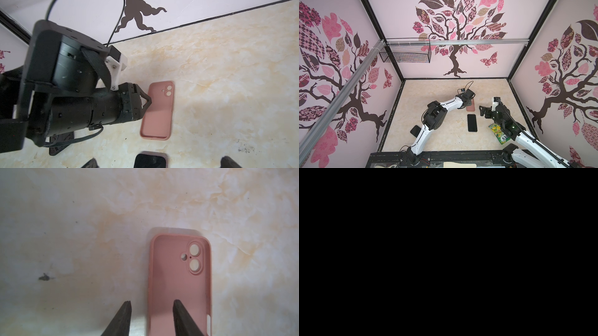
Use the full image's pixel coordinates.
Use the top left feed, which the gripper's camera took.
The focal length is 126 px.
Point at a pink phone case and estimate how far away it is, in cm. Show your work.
Pixel: (157, 112)
Opposite edges: (154, 139), (160, 81)
Span in the image = sqrt((160 - 154)^2 + (139 - 81)^2) = 58 px
True span ≈ 15.2 cm
Depth = focal length * true span / span in the image = 126 * 15.2 / 58 = 33.0 cm
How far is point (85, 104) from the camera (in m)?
0.17
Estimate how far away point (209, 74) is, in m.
0.34
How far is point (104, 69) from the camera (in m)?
0.15
